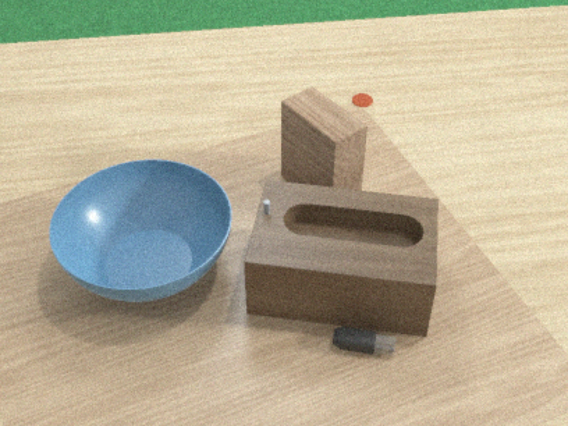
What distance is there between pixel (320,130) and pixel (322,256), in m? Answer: 0.117
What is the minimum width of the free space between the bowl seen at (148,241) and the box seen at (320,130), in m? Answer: 0.082
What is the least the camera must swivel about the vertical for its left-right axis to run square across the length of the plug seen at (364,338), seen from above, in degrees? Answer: 78
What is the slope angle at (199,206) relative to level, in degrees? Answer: 53
